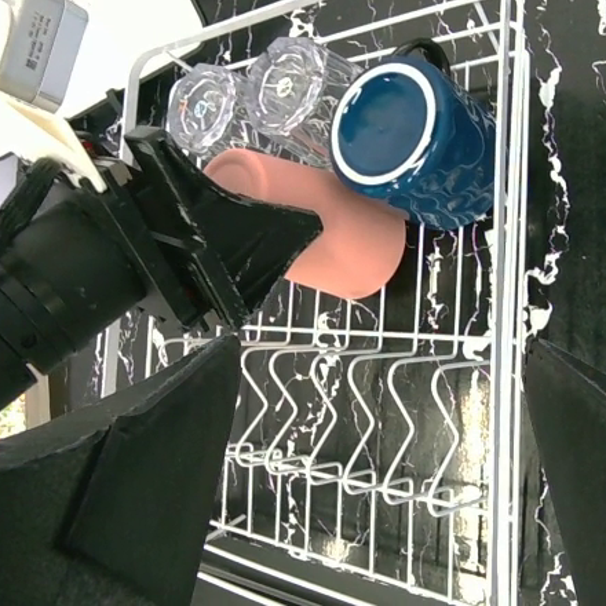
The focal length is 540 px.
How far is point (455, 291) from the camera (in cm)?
39.0
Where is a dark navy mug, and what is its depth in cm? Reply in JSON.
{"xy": [411, 137], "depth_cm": 29.1}
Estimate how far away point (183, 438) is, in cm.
10.9
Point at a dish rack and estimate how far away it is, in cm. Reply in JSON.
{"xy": [380, 409], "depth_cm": 41.3}
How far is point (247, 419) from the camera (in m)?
0.480
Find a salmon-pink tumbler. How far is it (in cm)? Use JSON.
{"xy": [356, 255], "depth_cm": 35.0}
